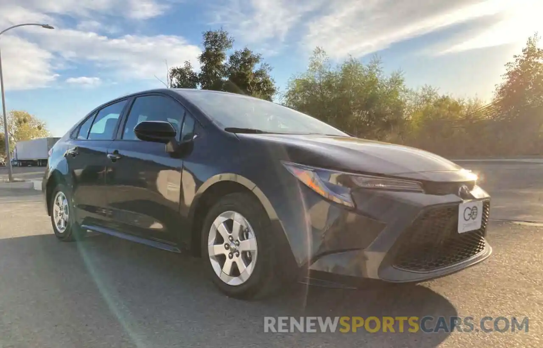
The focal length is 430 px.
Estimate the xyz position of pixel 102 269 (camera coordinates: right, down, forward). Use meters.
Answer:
(-1.48, 0.84, 3.78)

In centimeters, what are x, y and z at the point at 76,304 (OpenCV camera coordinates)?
(-132, 89, 293)

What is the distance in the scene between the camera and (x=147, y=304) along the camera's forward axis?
2908 millimetres

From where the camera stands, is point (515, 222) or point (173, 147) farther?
point (515, 222)

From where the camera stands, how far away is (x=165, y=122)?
10.5 feet

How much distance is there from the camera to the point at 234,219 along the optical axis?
2824mm

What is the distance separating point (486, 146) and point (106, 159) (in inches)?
1229

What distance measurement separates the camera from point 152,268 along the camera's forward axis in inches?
148

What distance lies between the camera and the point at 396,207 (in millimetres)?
2359

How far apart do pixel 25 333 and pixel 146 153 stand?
1.54 m

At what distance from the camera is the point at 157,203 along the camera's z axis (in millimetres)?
3346

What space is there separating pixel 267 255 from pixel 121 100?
8.38ft

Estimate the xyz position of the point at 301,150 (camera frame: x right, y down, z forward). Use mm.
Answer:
(187, -142, 2648)

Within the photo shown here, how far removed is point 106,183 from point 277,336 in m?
2.32

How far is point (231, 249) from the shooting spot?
285 cm

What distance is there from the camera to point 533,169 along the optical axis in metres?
16.4

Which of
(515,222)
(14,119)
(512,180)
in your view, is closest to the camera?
(515,222)

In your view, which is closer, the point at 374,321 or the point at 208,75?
the point at 374,321

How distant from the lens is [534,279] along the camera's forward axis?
331cm

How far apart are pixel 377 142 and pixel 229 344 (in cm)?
192

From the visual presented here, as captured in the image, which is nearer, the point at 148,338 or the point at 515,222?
the point at 148,338

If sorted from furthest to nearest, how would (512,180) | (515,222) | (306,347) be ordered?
1. (512,180)
2. (515,222)
3. (306,347)

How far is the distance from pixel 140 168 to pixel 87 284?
0.99 meters
